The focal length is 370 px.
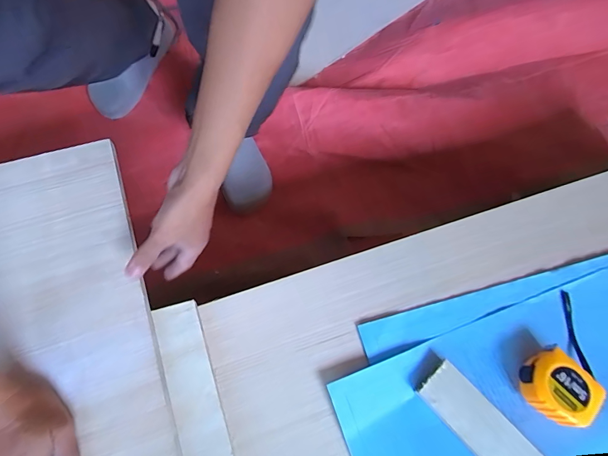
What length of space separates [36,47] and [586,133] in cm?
103.5

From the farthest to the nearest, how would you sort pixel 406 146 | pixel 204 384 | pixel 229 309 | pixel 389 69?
1. pixel 389 69
2. pixel 406 146
3. pixel 229 309
4. pixel 204 384

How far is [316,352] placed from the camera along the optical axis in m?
0.43

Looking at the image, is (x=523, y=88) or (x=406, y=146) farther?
(x=523, y=88)

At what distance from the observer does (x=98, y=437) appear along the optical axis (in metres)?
0.34

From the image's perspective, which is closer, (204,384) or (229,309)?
(204,384)

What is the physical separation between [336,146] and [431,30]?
15.31 inches

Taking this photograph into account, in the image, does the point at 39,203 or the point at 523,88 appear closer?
the point at 39,203

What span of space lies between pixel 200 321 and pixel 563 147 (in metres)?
0.84

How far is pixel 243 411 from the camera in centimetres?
39.8

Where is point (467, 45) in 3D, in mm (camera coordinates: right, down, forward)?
(373, -419, 866)

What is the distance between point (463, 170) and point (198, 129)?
1.949ft

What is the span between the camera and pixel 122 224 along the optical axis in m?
0.42

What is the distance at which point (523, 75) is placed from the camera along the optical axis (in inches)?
35.45

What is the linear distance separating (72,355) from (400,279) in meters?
0.39

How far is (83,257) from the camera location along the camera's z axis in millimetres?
403

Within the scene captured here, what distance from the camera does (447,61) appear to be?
87.1 cm

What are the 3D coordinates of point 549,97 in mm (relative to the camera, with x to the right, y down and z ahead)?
(547, -293, 859)

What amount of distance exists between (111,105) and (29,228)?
0.44 metres

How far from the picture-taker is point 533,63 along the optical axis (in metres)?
0.92

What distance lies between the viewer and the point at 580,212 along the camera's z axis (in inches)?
19.74

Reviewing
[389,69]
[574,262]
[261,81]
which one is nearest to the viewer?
[261,81]

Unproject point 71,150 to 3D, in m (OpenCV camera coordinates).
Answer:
(-0.294, -0.097, 0.441)
